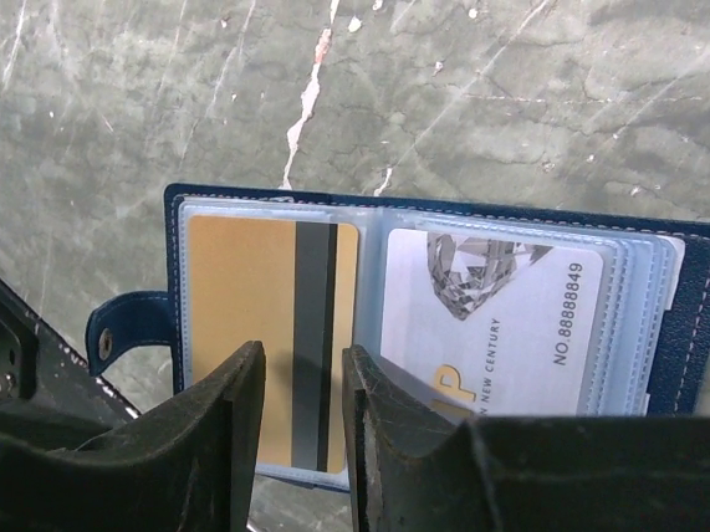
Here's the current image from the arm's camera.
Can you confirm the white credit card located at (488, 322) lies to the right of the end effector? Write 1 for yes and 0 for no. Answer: 1
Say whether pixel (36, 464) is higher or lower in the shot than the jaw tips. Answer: In the shot, pixel (36, 464) appears lower than the jaw tips.
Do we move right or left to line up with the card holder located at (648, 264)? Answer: The card holder is positioned to the gripper's right.
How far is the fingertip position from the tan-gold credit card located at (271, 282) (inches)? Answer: The distance separating the tan-gold credit card located at (271, 282) from the fingertips is 1.0 inches.
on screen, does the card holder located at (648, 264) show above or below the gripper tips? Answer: The card holder located at (648, 264) appears above the gripper tips in the image.
